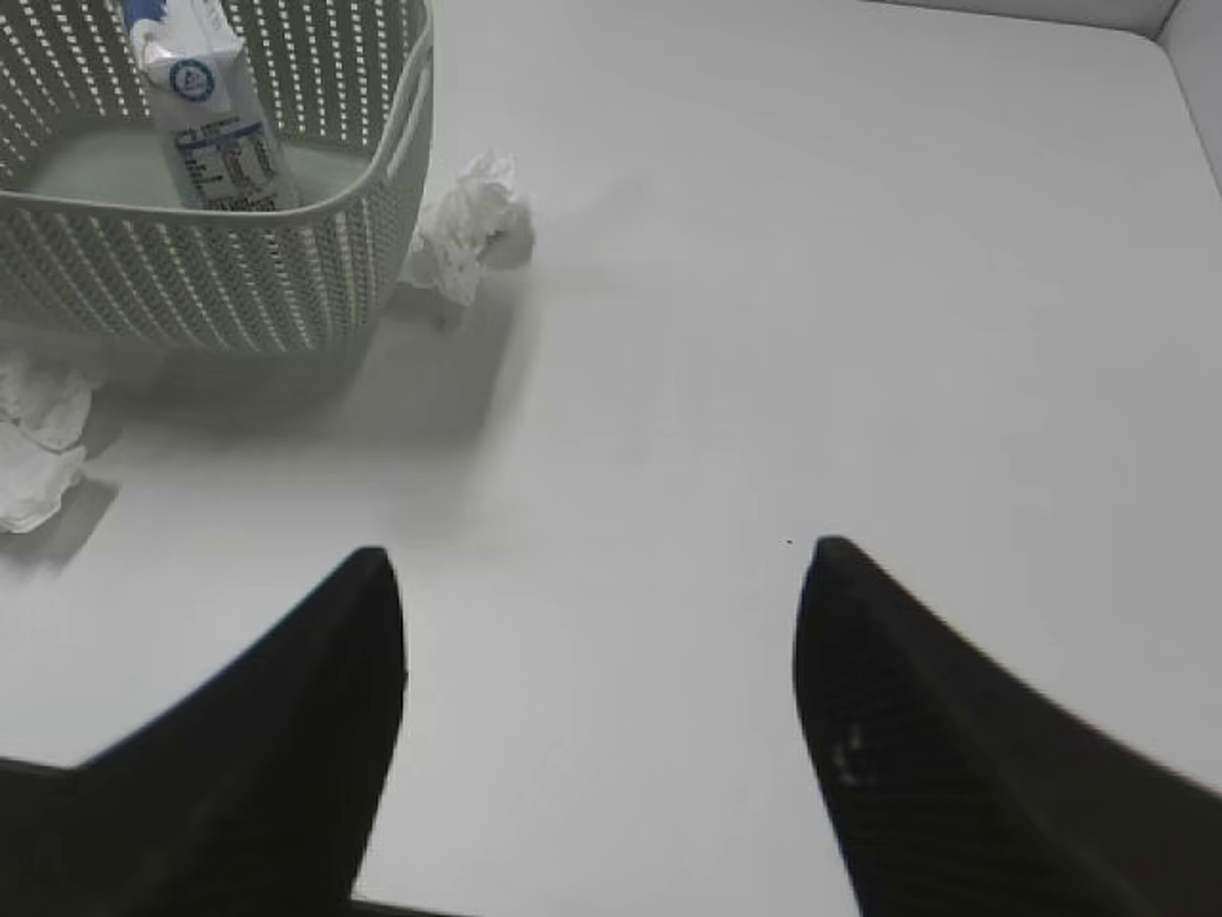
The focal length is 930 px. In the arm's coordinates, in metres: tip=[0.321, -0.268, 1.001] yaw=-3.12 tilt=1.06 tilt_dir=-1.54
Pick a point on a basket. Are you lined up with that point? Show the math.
Basket: pixel (231, 268)
Going straight down, the gripper lands at: (609, 908)
Error right in the image ≈ -0.120 m
Error up in the image ≈ 0.176 m
Image right, in the arm's axes = (cos(yaw), sin(yaw)) = (cos(-3.12), sin(-3.12)) = (-1.000, -0.022)
Image up, in the arm's axes = (-sin(yaw), cos(yaw)) = (0.022, -1.000)
Move = error right × image right + error up × image up = -0.120 × (-1.000, -0.022) + 0.176 × (0.022, -1.000) = (0.124, -0.173) m
Target = tip + move = (0.321, -0.268) + (0.124, -0.173) = (0.445, -0.441) m
Distance to move = √(0.124² + (-0.173)²) = 0.213 m
Lined up (within 0.02 m)? 0.213 ≥ 0.02, so no
